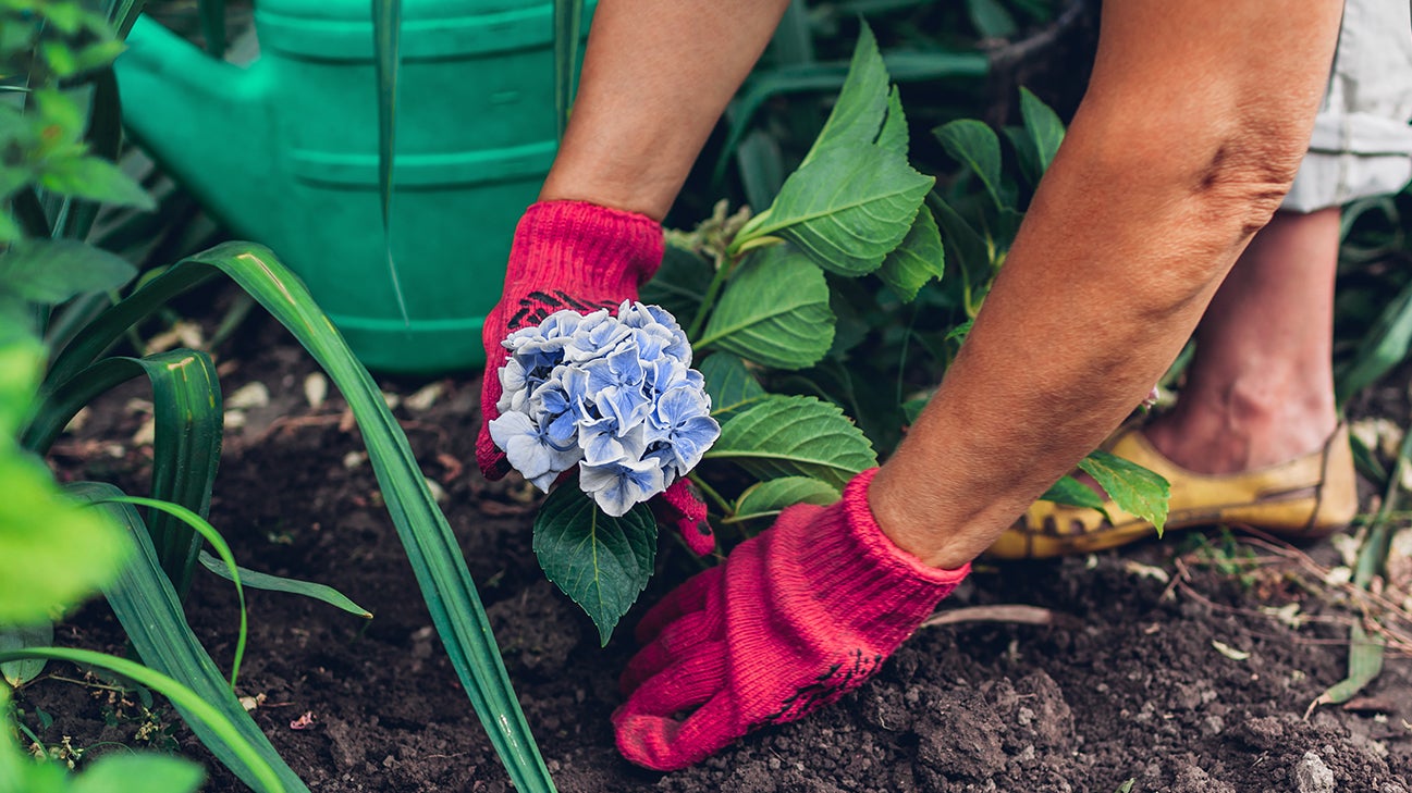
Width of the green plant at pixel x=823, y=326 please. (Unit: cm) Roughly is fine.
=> Approx. 35 centimetres.
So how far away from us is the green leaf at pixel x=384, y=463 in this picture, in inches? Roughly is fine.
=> Approx. 24 inches.
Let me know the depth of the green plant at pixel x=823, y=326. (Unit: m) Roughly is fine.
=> Approx. 0.75 metres.
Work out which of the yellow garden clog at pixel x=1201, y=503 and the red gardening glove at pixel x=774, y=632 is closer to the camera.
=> The red gardening glove.
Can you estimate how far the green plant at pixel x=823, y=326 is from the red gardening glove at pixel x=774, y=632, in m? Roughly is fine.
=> Approx. 0.16 metres.
